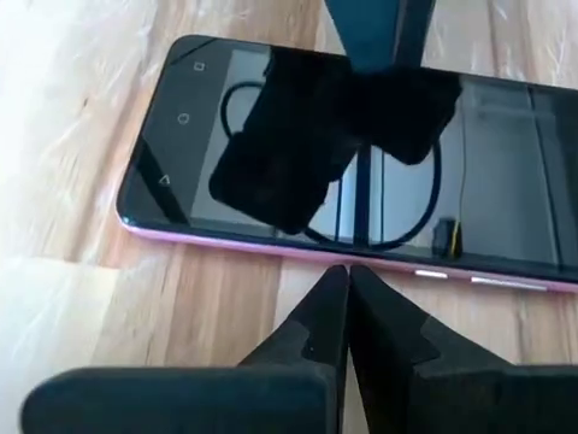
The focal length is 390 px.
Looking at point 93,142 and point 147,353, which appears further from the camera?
point 93,142

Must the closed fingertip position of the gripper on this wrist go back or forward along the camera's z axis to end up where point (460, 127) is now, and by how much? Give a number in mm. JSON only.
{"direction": "forward", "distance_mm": 28}

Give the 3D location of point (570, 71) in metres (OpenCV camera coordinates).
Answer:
(0.119, -0.062, 0.158)

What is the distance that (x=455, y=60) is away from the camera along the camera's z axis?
0.157 meters

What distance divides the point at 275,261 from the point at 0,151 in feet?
0.328

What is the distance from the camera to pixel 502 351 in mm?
112

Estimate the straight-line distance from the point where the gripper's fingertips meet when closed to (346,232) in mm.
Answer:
18

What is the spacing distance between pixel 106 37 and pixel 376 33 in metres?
0.106

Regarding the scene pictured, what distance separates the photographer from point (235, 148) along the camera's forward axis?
5.18 inches

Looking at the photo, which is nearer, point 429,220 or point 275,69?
point 429,220

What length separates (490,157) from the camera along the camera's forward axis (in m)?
0.132

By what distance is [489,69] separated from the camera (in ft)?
0.515

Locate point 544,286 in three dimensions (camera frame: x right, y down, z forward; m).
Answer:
(0.080, 0.022, 0.117)

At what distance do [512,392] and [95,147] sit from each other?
0.141m

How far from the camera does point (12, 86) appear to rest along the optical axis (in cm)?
14.6

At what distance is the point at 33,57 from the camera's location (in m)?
0.152

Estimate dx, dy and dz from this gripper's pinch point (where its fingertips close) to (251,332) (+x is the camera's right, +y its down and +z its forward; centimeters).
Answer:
(-2.7, 1.5, 0.6)

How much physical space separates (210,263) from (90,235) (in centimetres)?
3.9

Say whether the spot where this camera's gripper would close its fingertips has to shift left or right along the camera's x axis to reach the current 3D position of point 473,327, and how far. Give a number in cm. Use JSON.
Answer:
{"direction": "right", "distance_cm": 3.9}

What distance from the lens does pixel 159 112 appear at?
13.7 cm

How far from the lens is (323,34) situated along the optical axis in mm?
163

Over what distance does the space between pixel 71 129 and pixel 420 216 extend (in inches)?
4.85

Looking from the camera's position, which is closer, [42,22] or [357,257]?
[357,257]

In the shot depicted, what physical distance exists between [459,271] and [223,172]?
0.263 ft

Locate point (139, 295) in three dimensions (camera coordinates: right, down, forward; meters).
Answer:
(-0.045, 0.024, 0.119)
